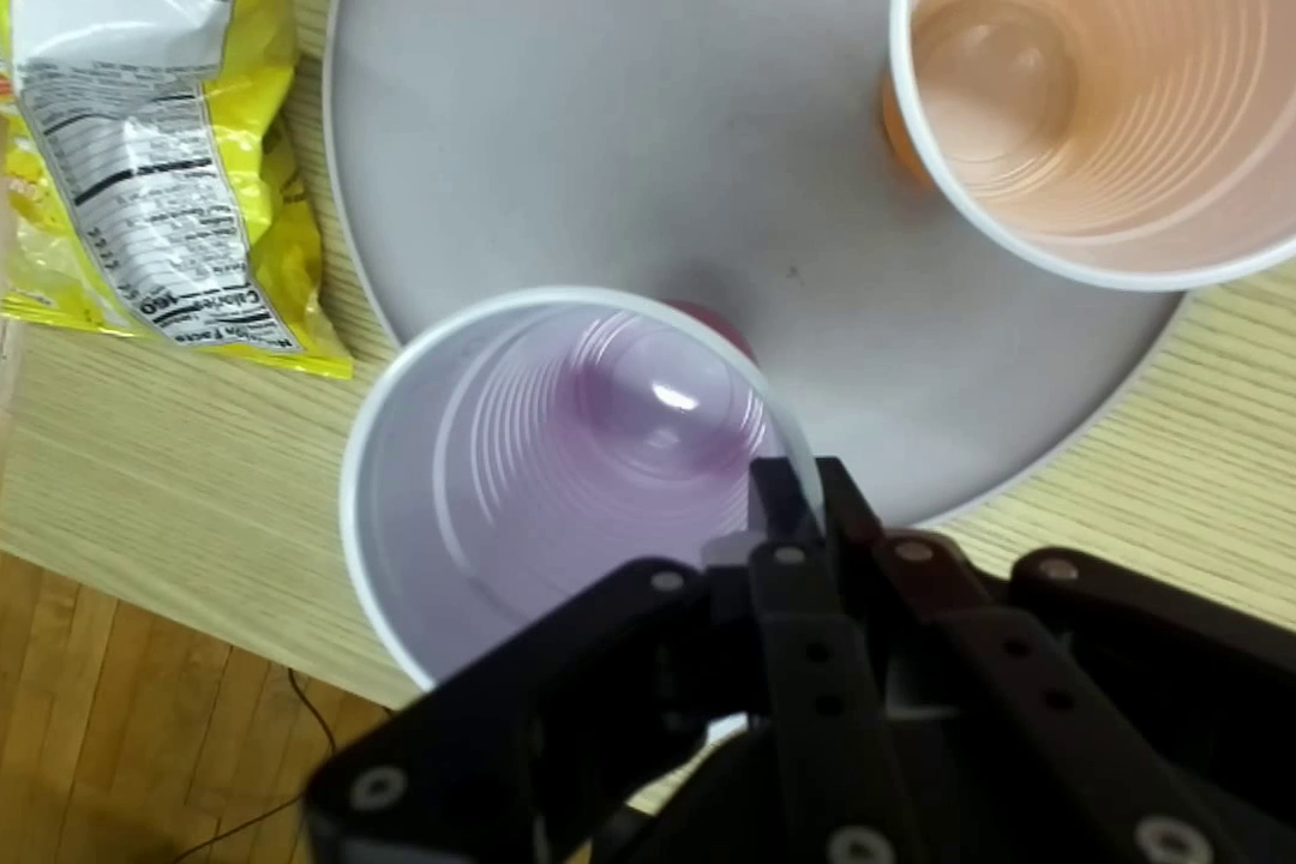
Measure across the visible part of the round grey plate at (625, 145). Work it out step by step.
True size ~ 26.5 cm
Opposite edges: (326, 51), (1143, 357)
Size in the image = sqrt((1143 - 326)**2 + (357 - 51)**2) = 872 px
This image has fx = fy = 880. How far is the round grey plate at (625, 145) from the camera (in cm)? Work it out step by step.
Depth = focal length * true size / size in the image = 880 * 26.5 / 872 = 26.7 cm
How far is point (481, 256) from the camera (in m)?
0.288
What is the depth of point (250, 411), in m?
0.323
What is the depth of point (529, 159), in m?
0.280
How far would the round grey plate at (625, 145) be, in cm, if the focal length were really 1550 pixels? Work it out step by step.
Depth = focal length * true size / size in the image = 1550 * 26.5 / 872 = 47.1 cm
